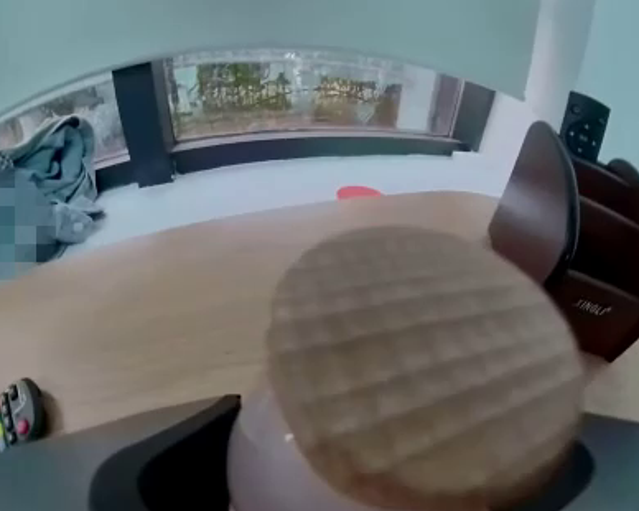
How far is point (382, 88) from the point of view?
2.291 ft

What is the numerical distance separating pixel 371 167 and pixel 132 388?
0.616m

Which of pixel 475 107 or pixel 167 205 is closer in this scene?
pixel 167 205

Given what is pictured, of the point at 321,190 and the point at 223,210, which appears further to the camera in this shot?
the point at 321,190

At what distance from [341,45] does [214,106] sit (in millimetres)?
379

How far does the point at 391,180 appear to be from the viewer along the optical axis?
0.535 meters

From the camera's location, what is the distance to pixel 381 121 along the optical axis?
751mm

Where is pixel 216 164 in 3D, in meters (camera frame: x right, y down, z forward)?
(-0.241, -0.212, 0.555)

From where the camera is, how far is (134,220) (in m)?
0.384

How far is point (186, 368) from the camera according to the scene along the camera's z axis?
127mm

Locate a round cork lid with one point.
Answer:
(422, 365)

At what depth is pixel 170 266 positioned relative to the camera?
0.631 ft

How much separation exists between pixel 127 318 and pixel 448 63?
2.215ft

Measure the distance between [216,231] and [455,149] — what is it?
0.836m

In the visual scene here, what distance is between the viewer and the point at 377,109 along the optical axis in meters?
0.732

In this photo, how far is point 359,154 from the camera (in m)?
0.665

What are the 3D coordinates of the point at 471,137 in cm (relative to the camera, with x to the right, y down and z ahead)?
(50.9, -41.7, 71.9)

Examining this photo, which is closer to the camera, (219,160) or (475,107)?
(219,160)
